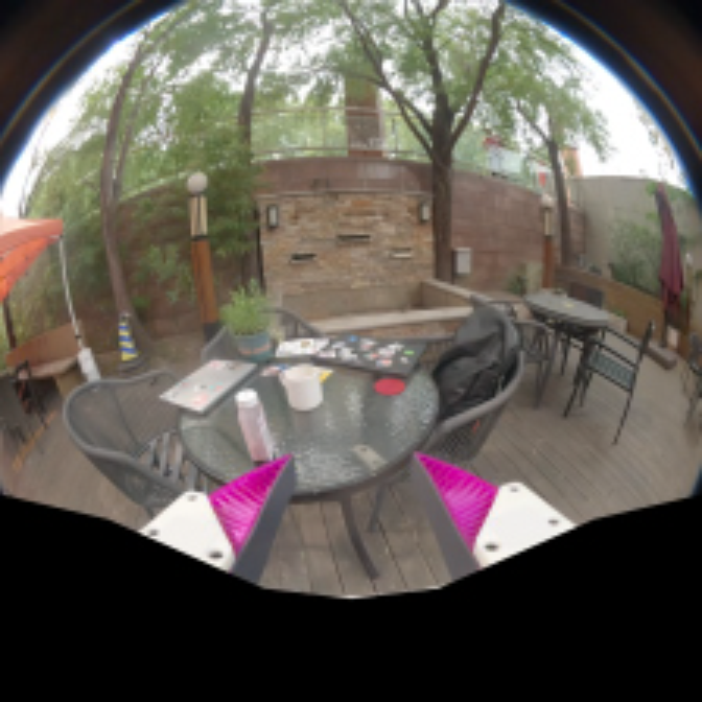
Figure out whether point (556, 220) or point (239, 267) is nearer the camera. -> Point (239, 267) is in front.
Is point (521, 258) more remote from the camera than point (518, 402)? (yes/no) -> yes
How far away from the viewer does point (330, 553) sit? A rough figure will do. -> 2 ft or so.
